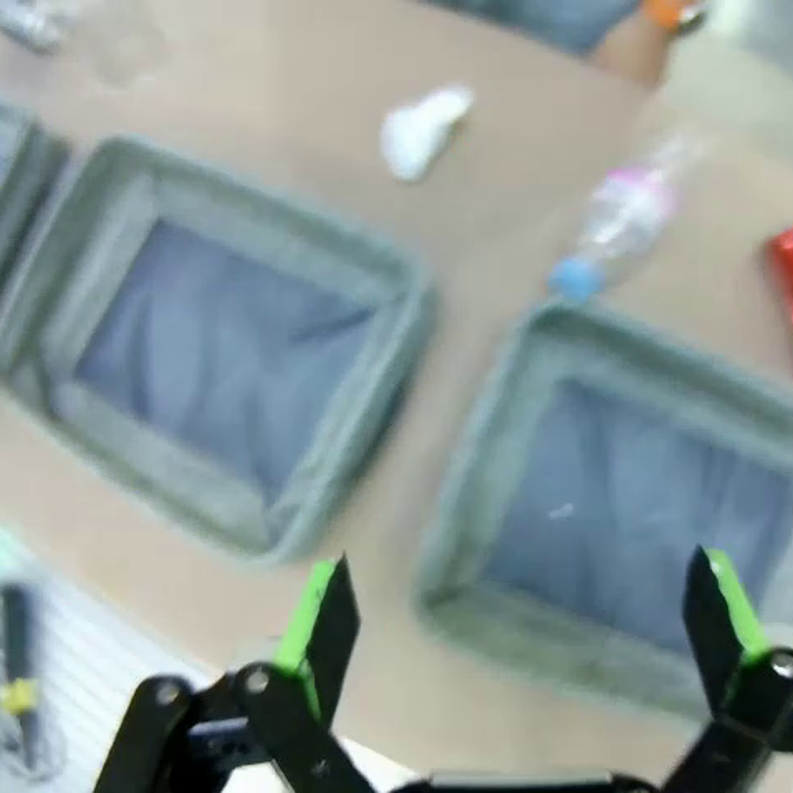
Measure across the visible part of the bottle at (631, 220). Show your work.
True size ≈ 5.6 cm
Edges: (592, 193), (656, 238)
Apparent size = √((656 - 592)² + (238 - 193)²) = 78 px
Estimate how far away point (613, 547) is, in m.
0.416
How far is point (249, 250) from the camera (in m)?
0.432
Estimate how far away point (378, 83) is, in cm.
45.8
